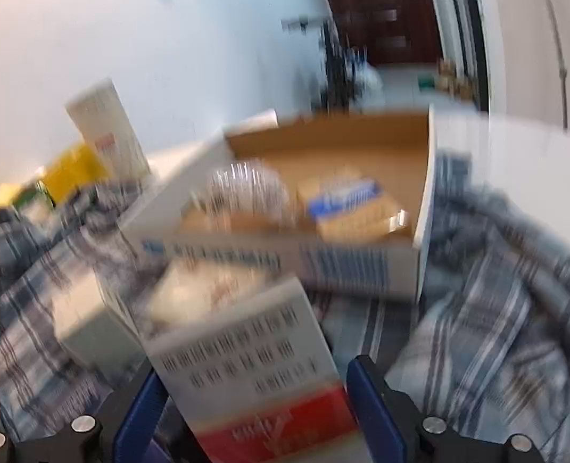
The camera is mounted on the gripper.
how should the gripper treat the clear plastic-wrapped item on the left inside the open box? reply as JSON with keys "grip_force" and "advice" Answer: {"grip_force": "low", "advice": "Come in from above, close gently so the wrapping doesn't tear or get crushed, and lift clear of the box walls."}
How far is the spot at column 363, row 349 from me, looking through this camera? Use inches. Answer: It's roughly 6.6in from the lens.
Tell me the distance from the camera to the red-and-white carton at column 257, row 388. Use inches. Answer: Its depth is about 3.6in.
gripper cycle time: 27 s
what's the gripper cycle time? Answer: 27 s
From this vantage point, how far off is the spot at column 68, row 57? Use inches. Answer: 28.6in.
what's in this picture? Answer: A blurry close-up of a gripper at a red-and-white package, with an open box of wrapped items and other packages behind it on plaid fabric.
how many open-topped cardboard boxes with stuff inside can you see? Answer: Just one
